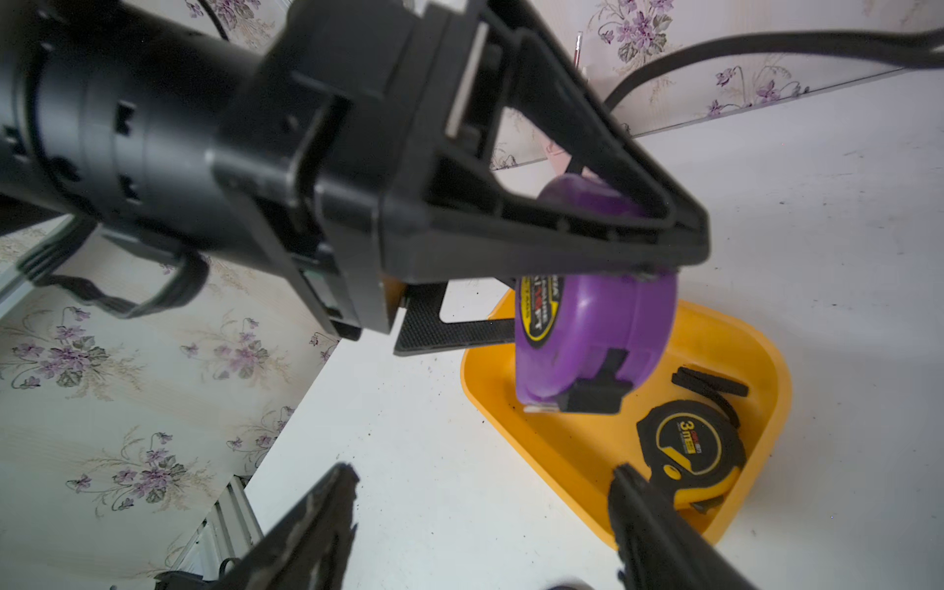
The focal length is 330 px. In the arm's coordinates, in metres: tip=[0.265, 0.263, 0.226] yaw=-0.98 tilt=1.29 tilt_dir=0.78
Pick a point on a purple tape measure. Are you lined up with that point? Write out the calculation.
Purple tape measure: at (591, 322)
Going straight down, the gripper lands at: (653, 574)
Gap right in the image ≈ 0.046 m (measured parallel to the ground, though from here the point appears left of the landing spot)
Gap up in the image ≈ 0.025 m
Image right, in the arm's axes = (cos(yaw), sin(yaw)) = (cos(-0.98), sin(-0.98)) = (0.557, -0.830)
Image up, in the arm's axes = (-sin(yaw), cos(yaw)) = (0.830, 0.557)
Move = gap right × image right + gap up × image up = 0.046 × (0.557, -0.830) + 0.025 × (0.830, 0.557) = (0.046, -0.024) m
Target = tip + move = (0.265, 0.263) + (0.046, -0.024) = (0.311, 0.239) m
Distance to move = √(0.046² + (-0.024)²) = 0.052 m
Lined up (within 0.02 m)? 0.052 ≥ 0.02, so no
